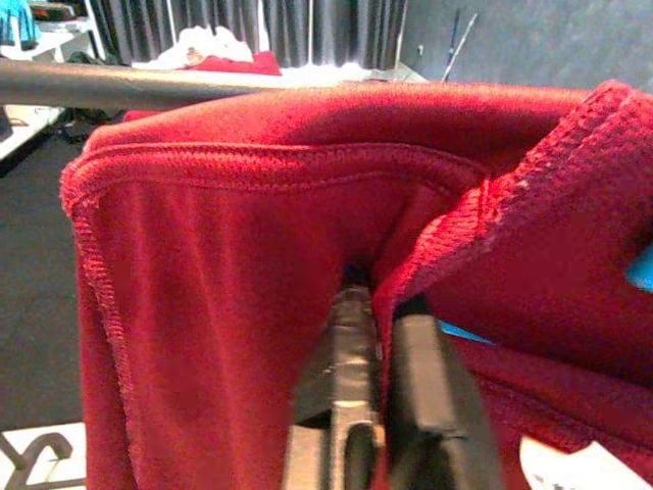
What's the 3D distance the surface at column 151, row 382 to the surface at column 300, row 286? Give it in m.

About 0.066 metres, straight-line.

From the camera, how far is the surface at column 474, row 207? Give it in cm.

Estimated at 7.4 centimetres.

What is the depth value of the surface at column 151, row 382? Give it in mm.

135 millimetres, roughly.

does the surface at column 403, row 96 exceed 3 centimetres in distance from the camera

Yes

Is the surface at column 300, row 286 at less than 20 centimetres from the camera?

Yes

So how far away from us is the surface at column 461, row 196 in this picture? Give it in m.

I'd say 0.078 metres.

